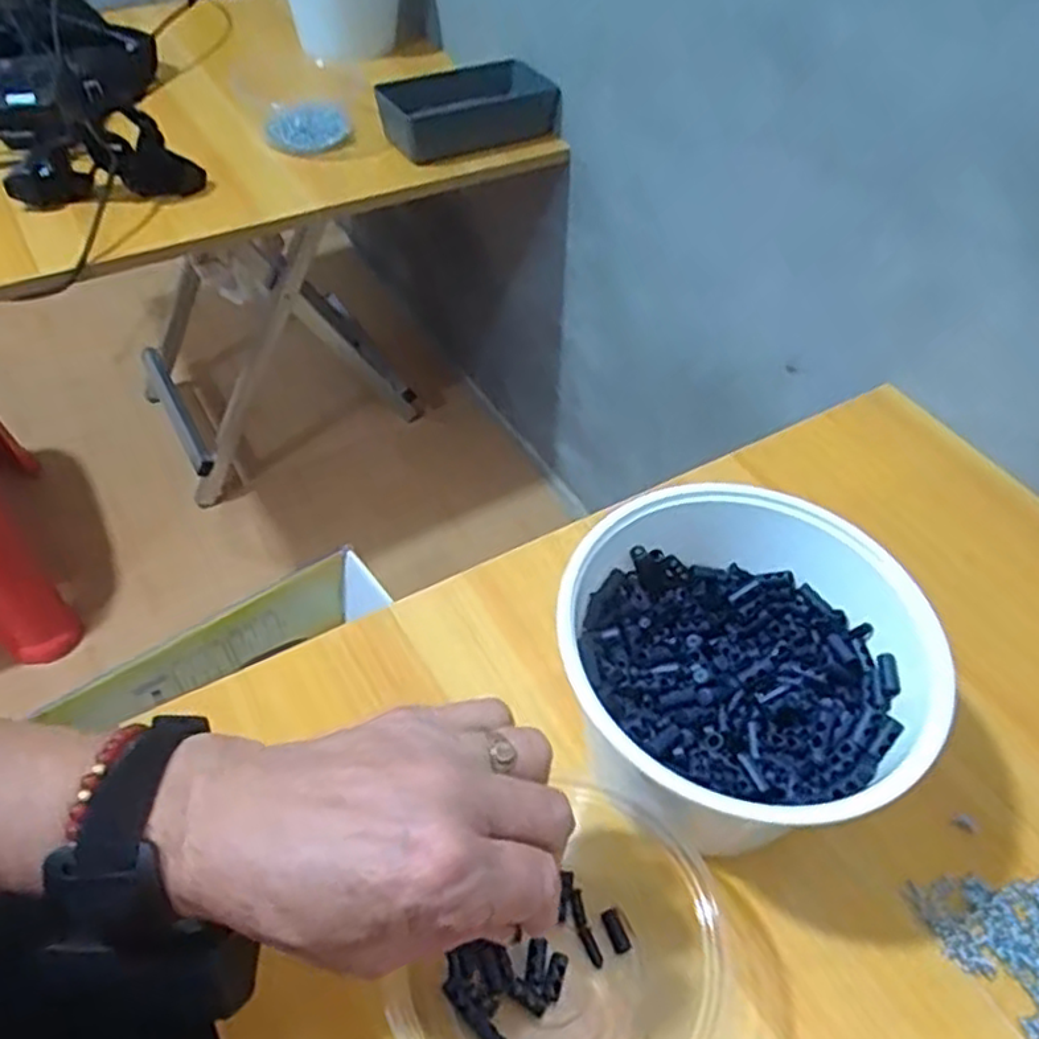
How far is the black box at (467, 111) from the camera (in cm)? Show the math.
Edge pixels: (383, 127), (560, 92)
Actual size ≈ 19.5 cm
Apparent size = √((560 − 383)² + (127 − 92)²) = 180 px
Focal length ≈ 820 px
Depth = focal length × actual size / apparent size = 820 × 19.5 / 180 = 88.8 cm
